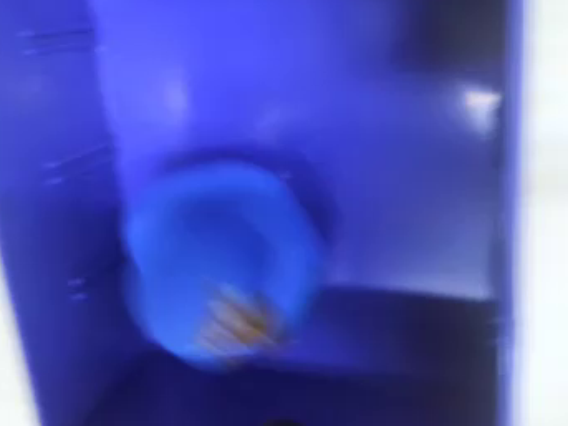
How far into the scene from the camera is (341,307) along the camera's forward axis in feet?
0.575

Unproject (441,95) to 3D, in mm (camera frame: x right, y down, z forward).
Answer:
(38, -29, 160)

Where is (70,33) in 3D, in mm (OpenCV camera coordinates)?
(-64, -54, 169)

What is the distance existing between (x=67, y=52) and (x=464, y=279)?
12.9 cm

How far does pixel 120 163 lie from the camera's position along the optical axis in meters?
0.184

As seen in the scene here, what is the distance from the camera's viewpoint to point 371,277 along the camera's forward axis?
6.76 inches

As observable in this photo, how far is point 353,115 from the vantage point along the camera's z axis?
6.52 inches

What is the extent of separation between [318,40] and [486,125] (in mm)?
47

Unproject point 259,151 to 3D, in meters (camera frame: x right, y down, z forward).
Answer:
(-0.007, -0.018, 0.174)

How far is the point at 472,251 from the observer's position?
6.46 inches

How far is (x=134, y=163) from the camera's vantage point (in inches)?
7.22

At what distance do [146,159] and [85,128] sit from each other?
0.022 m

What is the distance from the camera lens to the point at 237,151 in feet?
0.576

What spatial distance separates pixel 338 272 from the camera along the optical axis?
17.4 cm

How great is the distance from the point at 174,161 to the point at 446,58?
7.9 centimetres

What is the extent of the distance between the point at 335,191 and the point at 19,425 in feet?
0.556

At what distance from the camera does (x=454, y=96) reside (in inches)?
6.25

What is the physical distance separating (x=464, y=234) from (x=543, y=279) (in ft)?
0.073
